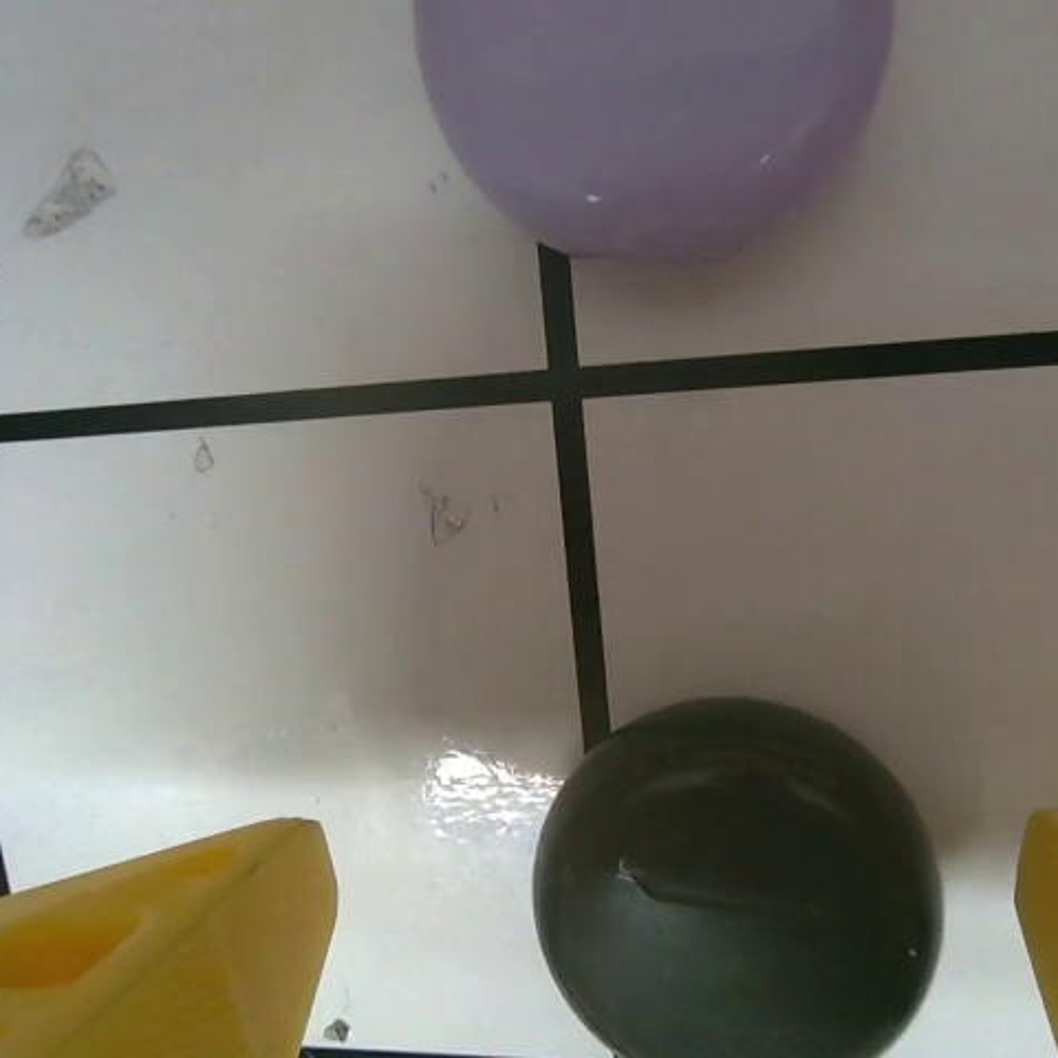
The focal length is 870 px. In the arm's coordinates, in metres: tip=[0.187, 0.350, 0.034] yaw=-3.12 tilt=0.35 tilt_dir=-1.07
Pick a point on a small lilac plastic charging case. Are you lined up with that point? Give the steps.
Small lilac plastic charging case: pixel (646, 131)
Where the gripper would land: (681, 833)
Gap right in the image ≈ -0.001 m
Gap up in the image ≈ 0.075 m
Image right, in the arm's axes = (cos(yaw), sin(yaw)) = (cos(-3.12), sin(-3.12)) = (-1.000, -0.022)
Image up, in the arm's axes = (-sin(yaw), cos(yaw)) = (0.022, -1.000)
Move = gap right · image right + gap up · image up = -0.001 · (-1.000, -0.022) + 0.075 · (0.022, -1.000) = (0.003, -0.075) m
Target = tip + move = (0.187, 0.350) + (0.003, -0.075) = (0.190, 0.275) m
Distance to move = √(0.003² + (-0.075)²) = 0.075 m
Lined up (within 0.02 m)? 0.075 ≥ 0.02, so no
